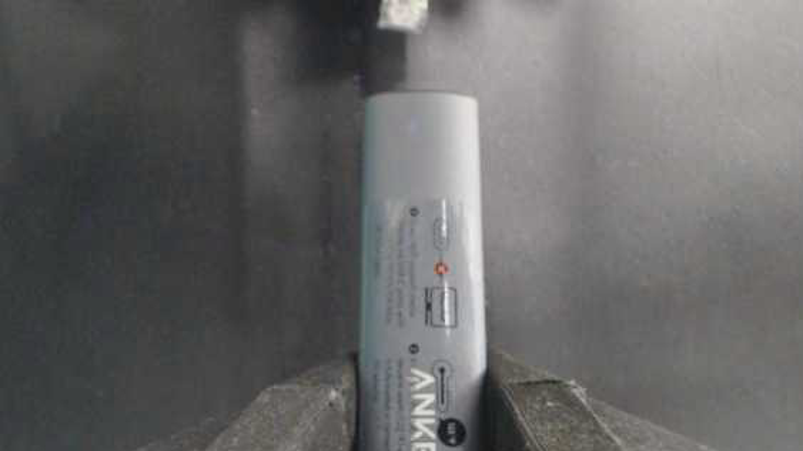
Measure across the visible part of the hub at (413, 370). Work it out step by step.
Actual size ≈ 2.2 cm
Edge pixels: (358, 370), (485, 370)
Size in the image = 485 − 358 = 127 px
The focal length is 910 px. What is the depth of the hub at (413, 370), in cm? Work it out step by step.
Distance = focal length × actual size ÷ size in the image = 910 × 2.2 ÷ 127 = 15.8 cm
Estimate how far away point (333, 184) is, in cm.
24.9
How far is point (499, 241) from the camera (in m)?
0.246
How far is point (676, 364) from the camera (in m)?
0.239
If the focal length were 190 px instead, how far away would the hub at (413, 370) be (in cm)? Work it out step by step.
Distance = focal length × actual size ÷ size in the image = 190 × 2.2 ÷ 127 = 3.3 cm
